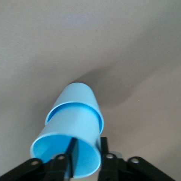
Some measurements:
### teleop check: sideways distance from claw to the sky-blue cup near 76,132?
0.9 cm left.

